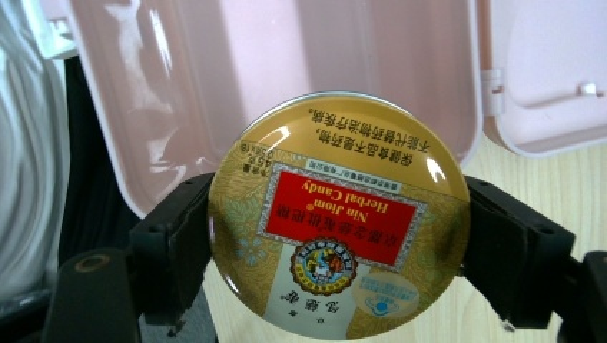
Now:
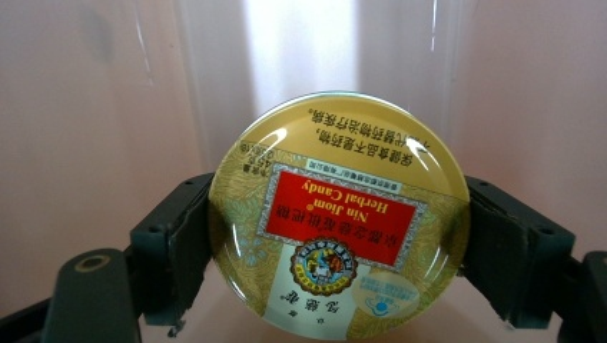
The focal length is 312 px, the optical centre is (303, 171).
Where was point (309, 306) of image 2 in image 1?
moved
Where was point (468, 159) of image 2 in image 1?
hidden
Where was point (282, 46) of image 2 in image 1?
[251, 46]
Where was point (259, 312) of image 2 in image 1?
on the gripper
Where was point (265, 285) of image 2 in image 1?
moved
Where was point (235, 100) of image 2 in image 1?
[223, 86]
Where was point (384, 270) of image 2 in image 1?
moved
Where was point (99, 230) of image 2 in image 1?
hidden
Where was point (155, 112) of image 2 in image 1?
[167, 100]
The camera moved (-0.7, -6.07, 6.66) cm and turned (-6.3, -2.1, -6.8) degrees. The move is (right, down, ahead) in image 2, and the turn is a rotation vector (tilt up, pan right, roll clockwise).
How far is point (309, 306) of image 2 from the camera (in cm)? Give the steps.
In image 1: it moved, so can't triangulate
Depth by eye: about 7.6 cm
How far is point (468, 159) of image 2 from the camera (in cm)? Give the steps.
In image 1: hidden, so can't triangulate
Depth by eye: about 18.2 cm
